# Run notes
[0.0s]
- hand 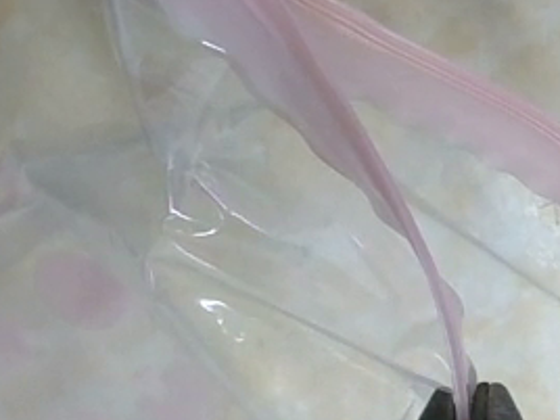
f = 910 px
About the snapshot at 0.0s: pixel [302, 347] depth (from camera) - 35 centimeters
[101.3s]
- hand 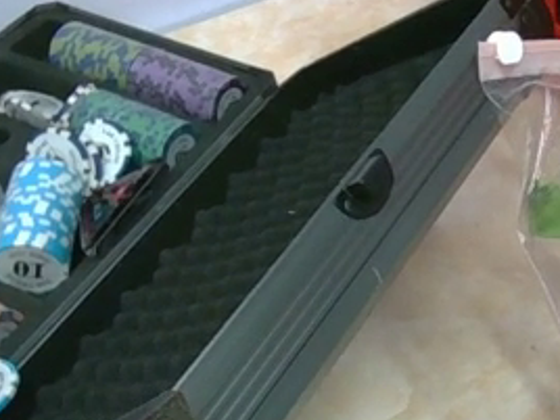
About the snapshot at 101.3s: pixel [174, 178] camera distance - 56 centimeters
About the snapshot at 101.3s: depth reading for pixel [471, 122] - 40 centimeters
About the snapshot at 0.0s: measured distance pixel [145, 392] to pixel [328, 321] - 7 centimeters
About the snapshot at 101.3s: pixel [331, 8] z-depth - 75 centimeters
